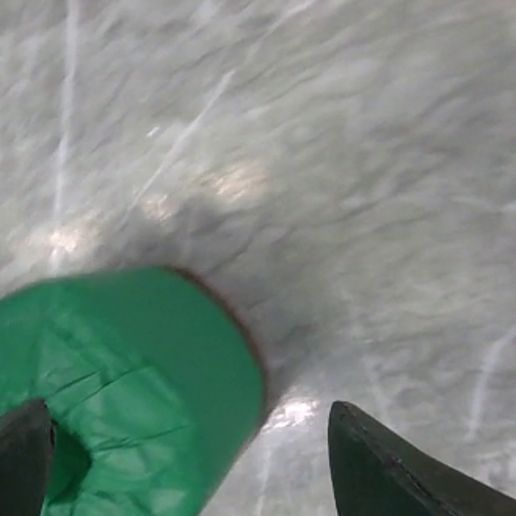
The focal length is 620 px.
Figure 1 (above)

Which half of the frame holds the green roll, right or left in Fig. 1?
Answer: left
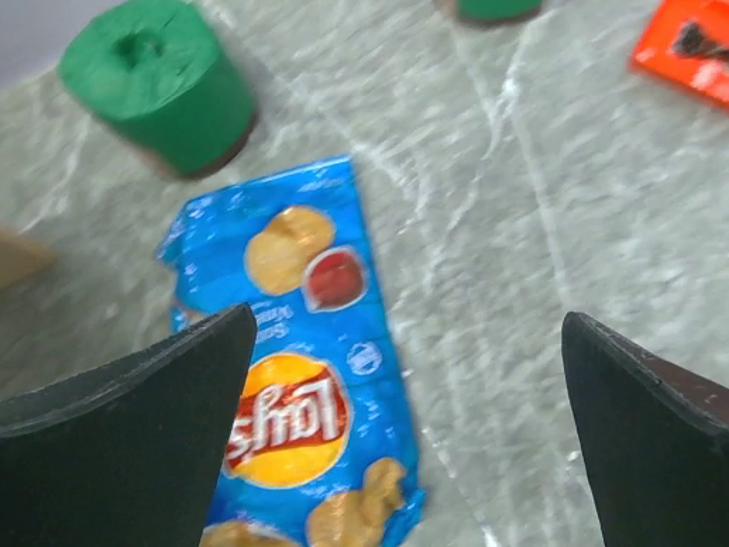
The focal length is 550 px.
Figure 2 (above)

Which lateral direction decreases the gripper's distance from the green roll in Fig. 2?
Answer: left
